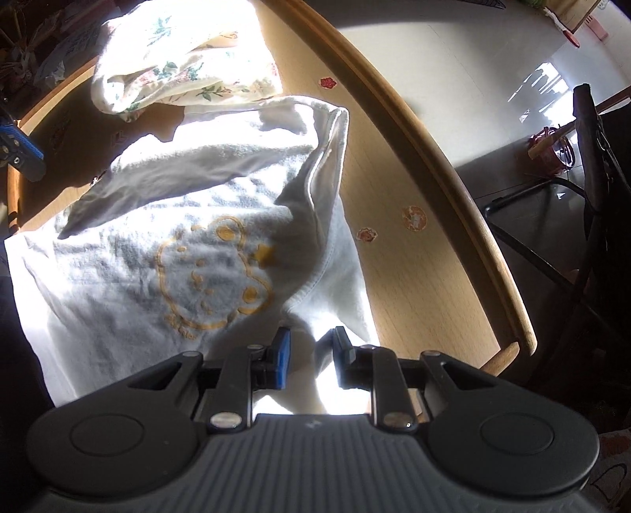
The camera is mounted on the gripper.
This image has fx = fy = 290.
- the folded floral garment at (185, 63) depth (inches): 5.8
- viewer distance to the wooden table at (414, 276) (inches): 7.4
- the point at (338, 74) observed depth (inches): 7.9
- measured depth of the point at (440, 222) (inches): 7.5
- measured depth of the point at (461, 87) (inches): 28.0
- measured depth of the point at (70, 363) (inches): 6.2
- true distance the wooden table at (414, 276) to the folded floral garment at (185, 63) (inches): 8.5
